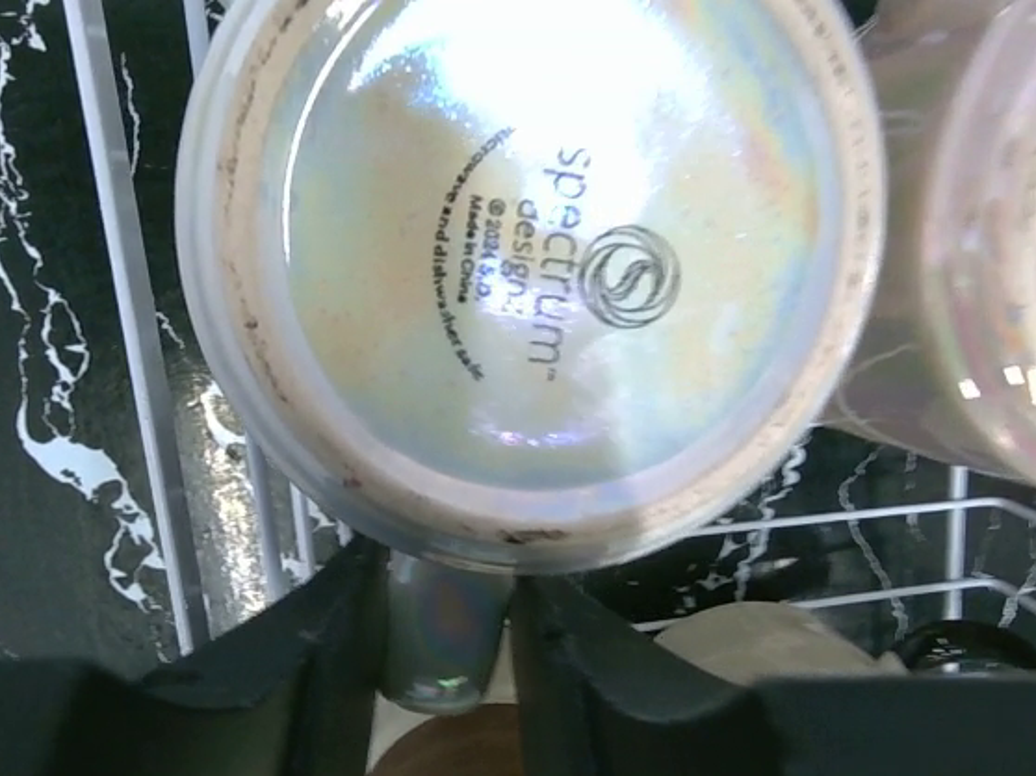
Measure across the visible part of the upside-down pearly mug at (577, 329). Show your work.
True size ≈ 8.2 cm
Edge pixels: (195, 329), (858, 329)
Size in pixels = 858 − 195 = 663 px
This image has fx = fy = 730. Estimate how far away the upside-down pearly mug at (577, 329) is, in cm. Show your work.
Depth = focal length × true size / size in pixels = 730 × 8.2 / 663 = 9.0 cm
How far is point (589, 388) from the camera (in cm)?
8.7
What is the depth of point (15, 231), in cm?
20.4
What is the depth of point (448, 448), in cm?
8.9
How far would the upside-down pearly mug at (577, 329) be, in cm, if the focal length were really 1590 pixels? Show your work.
Depth = focal length × true size / size in pixels = 1590 × 8.2 / 663 = 19.7 cm
